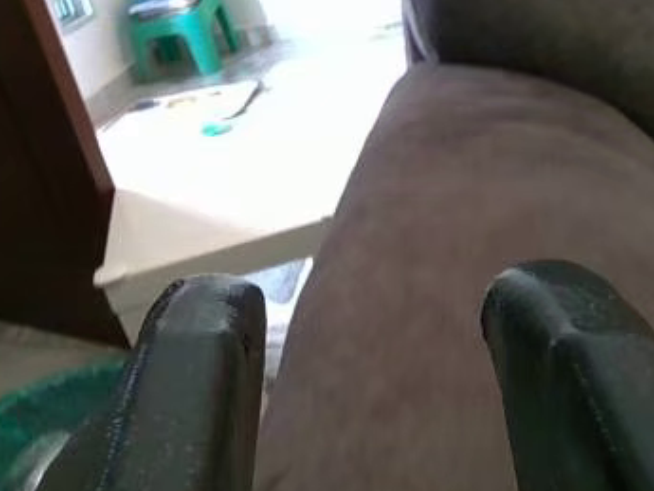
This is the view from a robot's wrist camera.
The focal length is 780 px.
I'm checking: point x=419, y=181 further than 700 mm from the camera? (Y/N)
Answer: N
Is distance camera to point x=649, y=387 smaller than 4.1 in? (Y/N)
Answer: Y
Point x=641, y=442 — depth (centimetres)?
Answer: 6.3 cm
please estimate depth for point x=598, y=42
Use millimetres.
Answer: 668 mm
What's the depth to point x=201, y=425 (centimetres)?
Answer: 6.4 cm
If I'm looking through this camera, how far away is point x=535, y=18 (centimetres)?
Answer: 68.0 cm
